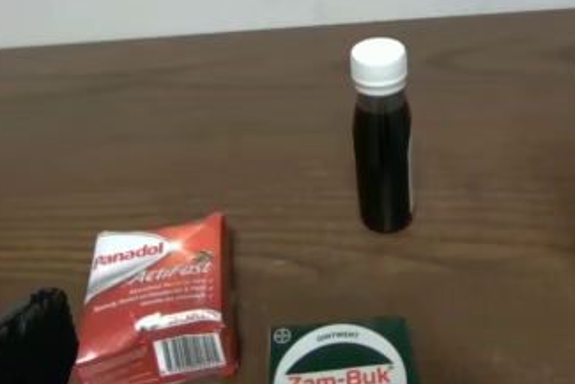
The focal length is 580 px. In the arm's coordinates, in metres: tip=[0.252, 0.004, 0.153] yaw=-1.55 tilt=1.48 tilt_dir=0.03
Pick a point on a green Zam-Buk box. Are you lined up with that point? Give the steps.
Green Zam-Buk box: at (340, 365)
Spot straight below the gripper: below the picture
Offset right in the picture: about -0.007 m
Offset up in the picture: about 0.090 m
Picture right, in the arm's axes = (cos(yaw), sin(yaw)) = (cos(-1.55), sin(-1.55)) = (0.021, -1.000)
Picture up, in the arm's axes = (-sin(yaw), cos(yaw)) = (1.000, 0.021)
Move = offset right * picture right + offset up * picture up = -0.007 * (0.021, -1.000) + 0.090 * (1.000, 0.021) = (0.090, 0.009) m
Goal = tip + move = (0.252, 0.004) + (0.090, 0.009) = (0.342, 0.013) m
Distance to move = sqrt(0.090^2 + 0.009^2) = 0.090 m
Lined up (within 0.02 m)? 0.090 >= 0.02, so no
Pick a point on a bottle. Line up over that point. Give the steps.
Bottle: at (381, 128)
Spot straight below the gripper: below the picture
Offset right in the picture: about 0.019 m
Offset up in the picture: about 0.200 m
Picture right, in the arm's axes = (cos(yaw), sin(yaw)) = (cos(-1.55), sin(-1.55)) = (0.021, -1.000)
Picture up, in the arm's axes = (-sin(yaw), cos(yaw)) = (1.000, 0.021)
Move = offset right * picture right + offset up * picture up = 0.019 * (0.021, -1.000) + 0.200 * (1.000, 0.021) = (0.200, -0.015) m
Goal = tip + move = (0.252, 0.004) + (0.200, -0.015) = (0.452, -0.011) m
Distance to move = sqrt(0.200^2 + (-0.015)^2) = 0.201 m
Lined up before the move (within 0.02 m)? 0.201 >= 0.02, so no
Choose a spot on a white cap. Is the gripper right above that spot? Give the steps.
White cap: at (375, 53)
Spot straight below the gripper: below the picture
Offset right in the picture: about 0.018 m
Offset up in the picture: about 0.211 m
Picture right, in the arm's axes = (cos(yaw), sin(yaw)) = (cos(-1.55), sin(-1.55)) = (0.021, -1.000)
Picture up, in the arm's axes = (-sin(yaw), cos(yaw)) = (1.000, 0.021)
Move = offset right * picture right + offset up * picture up = 0.018 * (0.021, -1.000) + 0.211 * (1.000, 0.021) = (0.211, -0.014) m
Goal = tip + move = (0.252, 0.004) + (0.211, -0.014) = (0.463, -0.010) m
Distance to move = sqrt(0.211^2 + (-0.014)^2) = 0.211 m
Lined up (within 0.02 m)? 0.211 >= 0.02, so no
